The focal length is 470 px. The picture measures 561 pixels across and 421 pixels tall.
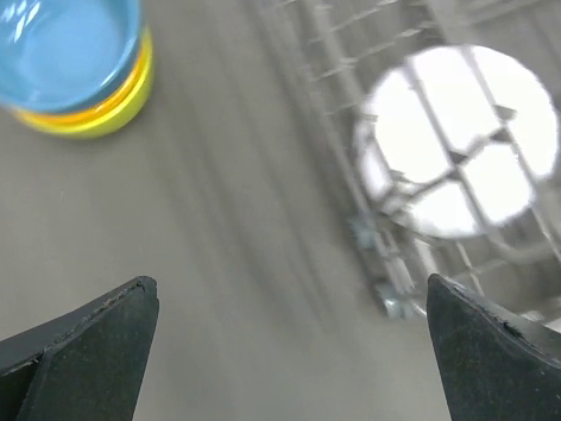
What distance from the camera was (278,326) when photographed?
34.3 cm

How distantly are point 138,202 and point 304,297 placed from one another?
151 mm

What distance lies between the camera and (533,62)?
0.378 metres

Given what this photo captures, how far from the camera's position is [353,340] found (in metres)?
0.337

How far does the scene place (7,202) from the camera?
1.240ft

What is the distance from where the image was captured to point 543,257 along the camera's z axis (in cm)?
34.3

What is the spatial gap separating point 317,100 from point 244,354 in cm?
20.9

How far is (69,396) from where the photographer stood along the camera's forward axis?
3.62 inches

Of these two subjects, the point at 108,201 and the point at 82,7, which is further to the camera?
the point at 108,201

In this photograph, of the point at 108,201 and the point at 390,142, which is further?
the point at 108,201

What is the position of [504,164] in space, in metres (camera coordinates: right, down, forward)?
(0.126, -0.026, 0.258)

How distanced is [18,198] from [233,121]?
0.609 ft

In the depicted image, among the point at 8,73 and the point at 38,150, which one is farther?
the point at 38,150

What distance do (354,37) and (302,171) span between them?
0.411ft

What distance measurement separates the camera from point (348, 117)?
1.237 ft

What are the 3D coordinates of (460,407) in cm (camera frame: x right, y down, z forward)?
(4.7, 5.1, 11.7)

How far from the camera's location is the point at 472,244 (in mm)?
348

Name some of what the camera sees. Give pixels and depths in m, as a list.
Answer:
- blue bowl (45, 23): 0.326 m
- yellow-green bowl (115, 112): 0.326 m
